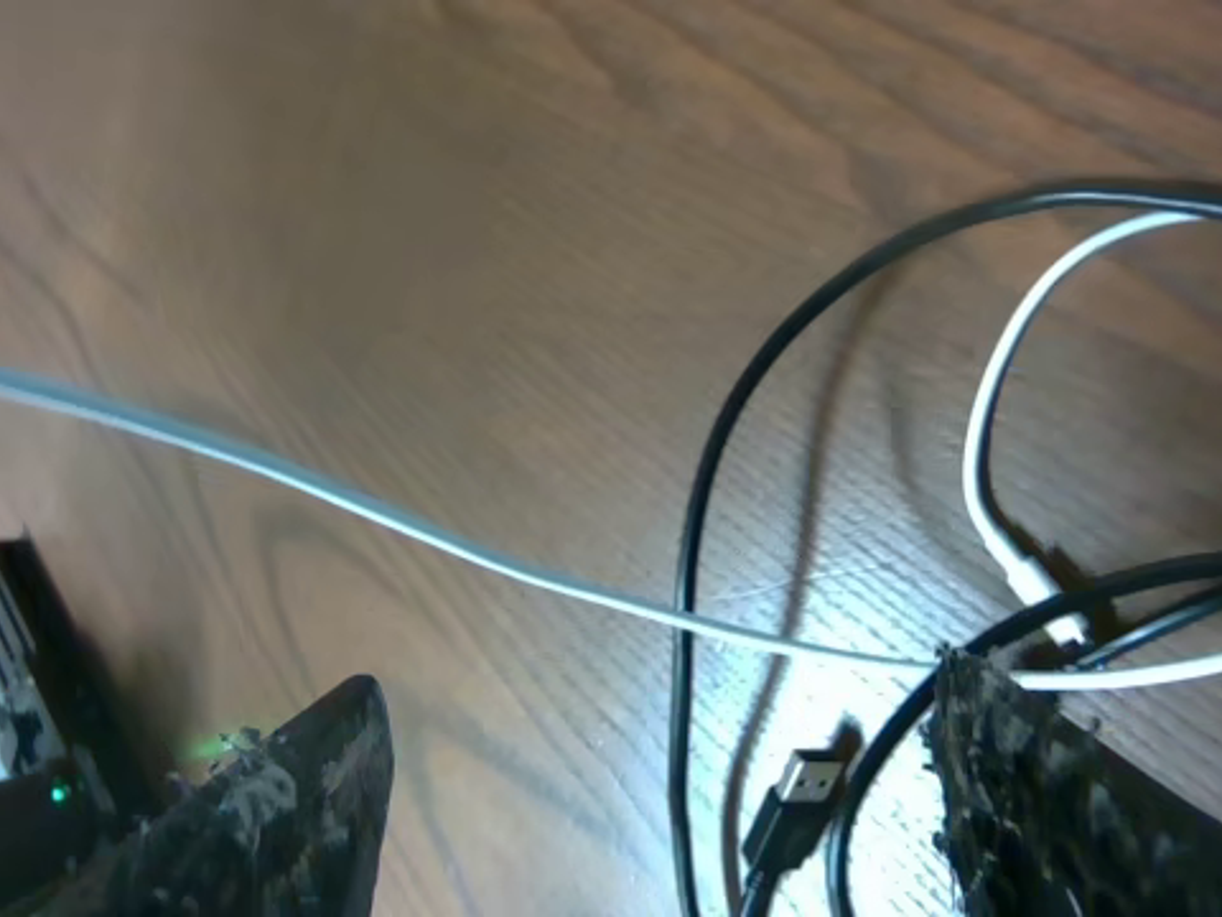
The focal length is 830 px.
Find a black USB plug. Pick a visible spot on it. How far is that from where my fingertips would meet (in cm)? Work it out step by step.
Where the fingertips would meet: at (637, 758), depth ≈ 9.5 cm
Black USB plug: at (795, 811), depth ≈ 19.6 cm
Forward = object depth - fingertip depth = 19.6 - 9.5 = 10.1 cm
Right of the fingertips ≈ 3.7 cm
Down from the fingertips ≈ 5.0 cm
Total distance = √(forward² + right² + down²) = √(10.1² + 3.7² + 5.0²) = 11.9 cm
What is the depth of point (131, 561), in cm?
43.0
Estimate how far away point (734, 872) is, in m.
0.215
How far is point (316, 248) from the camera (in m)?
0.328
